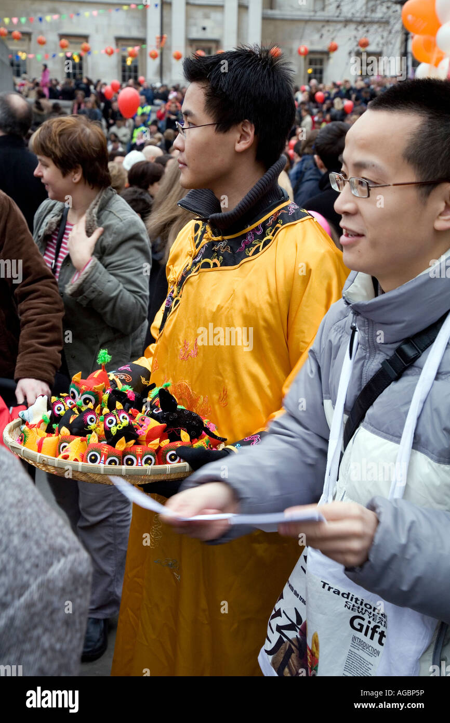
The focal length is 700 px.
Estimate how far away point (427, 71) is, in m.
6.928
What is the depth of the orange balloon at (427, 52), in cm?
660.9
